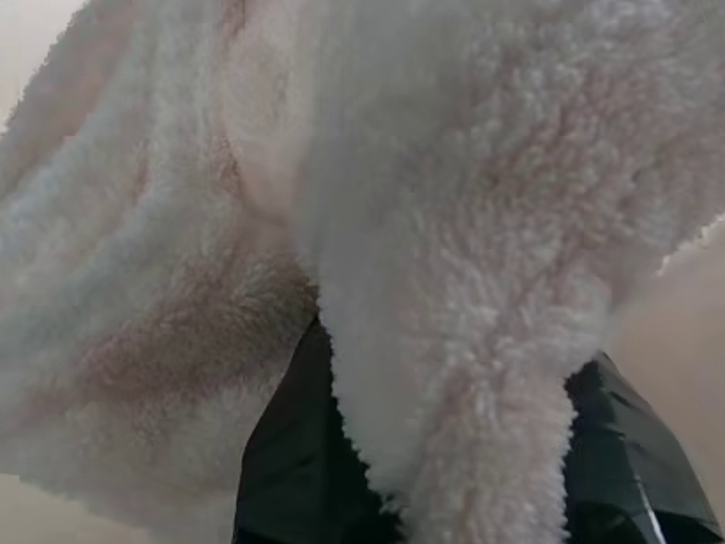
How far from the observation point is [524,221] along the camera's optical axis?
5.6 centimetres

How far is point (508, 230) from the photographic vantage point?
0.06 meters

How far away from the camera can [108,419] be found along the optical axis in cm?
8.9

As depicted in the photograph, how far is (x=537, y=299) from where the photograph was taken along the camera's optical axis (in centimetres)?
5.6

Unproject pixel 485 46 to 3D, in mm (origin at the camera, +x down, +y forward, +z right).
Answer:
(-18, 54, 10)

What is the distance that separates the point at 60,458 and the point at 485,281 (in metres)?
0.07

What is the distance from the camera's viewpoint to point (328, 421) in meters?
0.06

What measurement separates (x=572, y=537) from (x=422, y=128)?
0.113 feet

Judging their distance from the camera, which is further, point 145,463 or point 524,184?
point 145,463

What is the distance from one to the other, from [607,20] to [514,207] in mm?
16

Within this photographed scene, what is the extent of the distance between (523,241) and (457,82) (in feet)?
0.04

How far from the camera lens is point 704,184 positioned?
5.6cm

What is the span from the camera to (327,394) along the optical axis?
62mm

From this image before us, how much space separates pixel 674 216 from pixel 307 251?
0.105 ft

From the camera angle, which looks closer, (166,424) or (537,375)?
(537,375)

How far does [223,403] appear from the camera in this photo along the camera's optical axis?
8.6 centimetres

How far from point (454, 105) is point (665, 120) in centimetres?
1.7

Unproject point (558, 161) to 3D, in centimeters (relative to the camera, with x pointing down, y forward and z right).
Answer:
(-0.9, 5.5, 1.6)

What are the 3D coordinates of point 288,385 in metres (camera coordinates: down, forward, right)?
(0.011, 0.067, -0.007)

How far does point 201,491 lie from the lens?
3.55 inches

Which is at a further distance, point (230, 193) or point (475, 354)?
point (230, 193)
